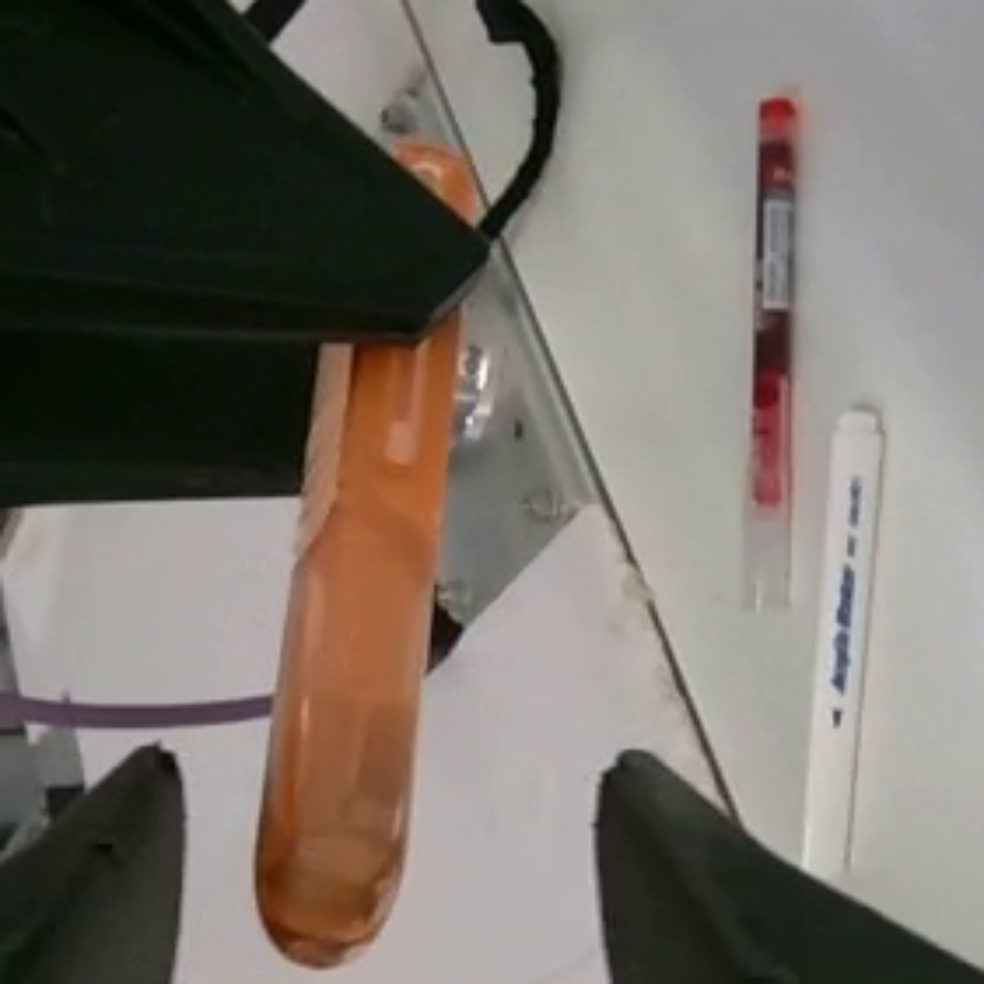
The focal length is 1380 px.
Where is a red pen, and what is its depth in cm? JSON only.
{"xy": [779, 117], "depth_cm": 37.6}
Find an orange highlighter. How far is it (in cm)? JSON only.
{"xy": [372, 502], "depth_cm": 12.1}
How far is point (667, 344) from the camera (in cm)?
42.1
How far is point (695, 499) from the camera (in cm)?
41.2
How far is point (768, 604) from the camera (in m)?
0.386
